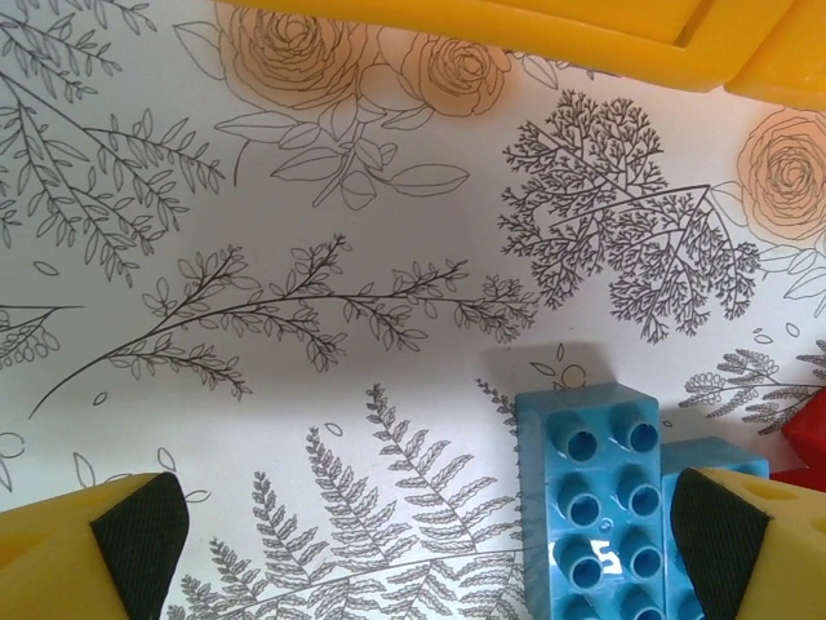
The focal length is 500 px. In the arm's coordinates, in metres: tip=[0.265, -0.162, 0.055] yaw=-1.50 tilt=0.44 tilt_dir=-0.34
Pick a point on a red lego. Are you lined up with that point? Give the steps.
Red lego: at (804, 432)
Going straight down, the gripper lands at: (396, 430)
Gap right in the picture: about 0.121 m
Gap up in the picture: about -0.007 m
Picture right, in the arm's axes = (cos(yaw), sin(yaw)) = (cos(-1.50), sin(-1.50)) = (0.071, -0.997)
Picture up, in the arm's axes = (-sin(yaw), cos(yaw)) = (0.997, 0.071)
Move = gap right * picture right + gap up * picture up = 0.121 * (0.071, -0.997) + (-0.007) * (0.997, 0.071) = (0.002, -0.121) m
Target = tip + move = (0.265, -0.162) + (0.002, -0.121) = (0.267, -0.283) m
Length of the move = sqrt(0.002^2 + (-0.121)^2) = 0.121 m
Lined up (within 0.02 m)? 0.121 >= 0.02, so no
